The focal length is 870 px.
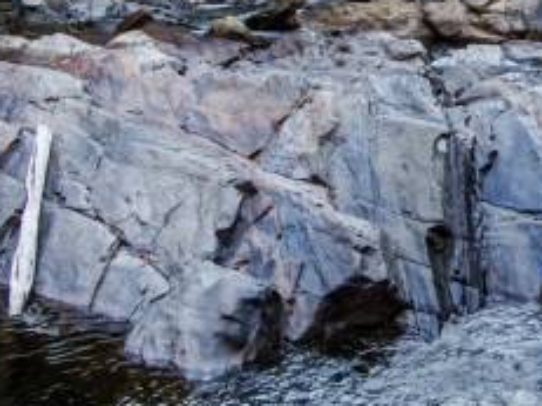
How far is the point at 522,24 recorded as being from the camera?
27208mm

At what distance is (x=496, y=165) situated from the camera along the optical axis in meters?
15.0

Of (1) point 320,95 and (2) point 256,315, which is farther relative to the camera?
(1) point 320,95

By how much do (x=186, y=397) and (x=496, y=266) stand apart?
17.9ft

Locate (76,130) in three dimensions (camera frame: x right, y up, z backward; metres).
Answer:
(-3.35, 1.33, -16.14)

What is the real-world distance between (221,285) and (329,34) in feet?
49.1

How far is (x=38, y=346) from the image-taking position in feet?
42.4

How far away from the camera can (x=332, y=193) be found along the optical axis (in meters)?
14.7

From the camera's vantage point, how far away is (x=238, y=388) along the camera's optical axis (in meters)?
11.5

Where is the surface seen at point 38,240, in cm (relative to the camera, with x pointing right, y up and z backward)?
(-357, -53, -1479)

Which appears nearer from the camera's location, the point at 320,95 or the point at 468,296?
the point at 468,296

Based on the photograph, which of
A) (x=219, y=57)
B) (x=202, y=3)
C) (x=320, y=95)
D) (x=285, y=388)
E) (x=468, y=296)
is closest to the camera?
(x=285, y=388)

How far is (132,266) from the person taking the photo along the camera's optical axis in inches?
549

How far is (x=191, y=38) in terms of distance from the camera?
76.0 ft

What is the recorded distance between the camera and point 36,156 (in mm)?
15520

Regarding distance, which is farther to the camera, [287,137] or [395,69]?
[395,69]

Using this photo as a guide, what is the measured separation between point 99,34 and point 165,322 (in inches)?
597

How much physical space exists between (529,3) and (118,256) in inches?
727

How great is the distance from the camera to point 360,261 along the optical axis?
1309 centimetres

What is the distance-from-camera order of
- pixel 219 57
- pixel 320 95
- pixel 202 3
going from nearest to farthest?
pixel 320 95
pixel 219 57
pixel 202 3

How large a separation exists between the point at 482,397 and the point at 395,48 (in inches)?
538

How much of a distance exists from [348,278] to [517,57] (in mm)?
14125

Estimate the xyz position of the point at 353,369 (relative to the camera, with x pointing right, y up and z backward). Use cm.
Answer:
(113, -220, -1191)
